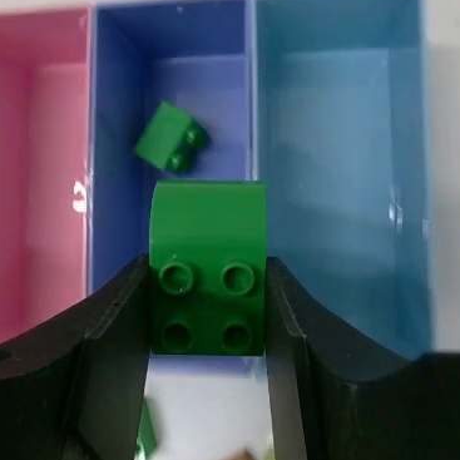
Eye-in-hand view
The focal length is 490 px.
Query: how wide the dark green lego @ [207, 223] is (cm)?
Result: 3.1cm
Query: depth of the dark green lego @ [207, 223]
(in cm)
Result: 13.6cm
Query: what length is the dark green lego @ [207, 223]
(in cm)
Result: 4.8cm
